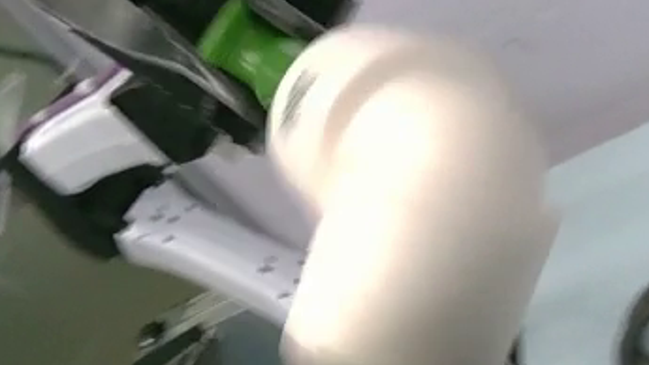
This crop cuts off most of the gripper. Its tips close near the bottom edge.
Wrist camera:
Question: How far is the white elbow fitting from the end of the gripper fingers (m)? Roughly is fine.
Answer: 0.04 m

